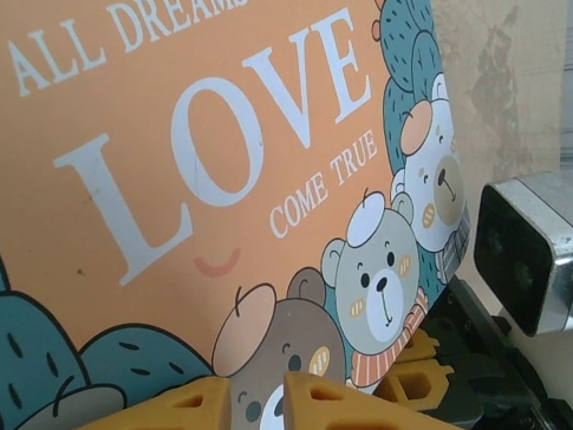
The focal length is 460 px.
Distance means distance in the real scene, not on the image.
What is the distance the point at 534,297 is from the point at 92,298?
5.30 inches

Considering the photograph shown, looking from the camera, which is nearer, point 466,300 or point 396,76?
point 396,76

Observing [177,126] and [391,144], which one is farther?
[391,144]

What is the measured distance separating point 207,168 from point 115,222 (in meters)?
0.02

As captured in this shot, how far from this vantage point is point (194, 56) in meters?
0.08

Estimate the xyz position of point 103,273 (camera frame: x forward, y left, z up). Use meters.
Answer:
(0.074, 0.030, -0.010)

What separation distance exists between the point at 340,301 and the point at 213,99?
0.06m

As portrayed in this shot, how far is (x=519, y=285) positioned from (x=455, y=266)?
2.4cm

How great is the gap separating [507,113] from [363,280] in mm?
342

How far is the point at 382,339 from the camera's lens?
0.14 meters

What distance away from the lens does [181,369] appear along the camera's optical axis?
0.09 m

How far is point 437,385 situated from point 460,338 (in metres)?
0.03

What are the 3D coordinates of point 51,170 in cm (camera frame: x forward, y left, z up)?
(6.7, 3.5, 0.7)

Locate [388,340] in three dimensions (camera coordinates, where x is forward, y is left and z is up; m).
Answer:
(0.144, -0.031, -0.039)

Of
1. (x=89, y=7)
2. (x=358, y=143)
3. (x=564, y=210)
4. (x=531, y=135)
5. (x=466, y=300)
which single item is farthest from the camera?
(x=531, y=135)

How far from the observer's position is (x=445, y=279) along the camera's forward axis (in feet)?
0.56

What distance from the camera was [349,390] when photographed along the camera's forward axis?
81 millimetres

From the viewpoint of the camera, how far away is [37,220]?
0.217 feet

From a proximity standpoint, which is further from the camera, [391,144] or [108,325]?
[391,144]

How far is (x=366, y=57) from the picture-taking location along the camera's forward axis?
0.406ft

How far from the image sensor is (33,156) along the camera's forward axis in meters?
0.07

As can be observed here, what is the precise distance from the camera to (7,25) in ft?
0.21

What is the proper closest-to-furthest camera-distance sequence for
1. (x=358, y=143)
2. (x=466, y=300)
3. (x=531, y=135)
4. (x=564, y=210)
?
(x=358, y=143) → (x=564, y=210) → (x=466, y=300) → (x=531, y=135)
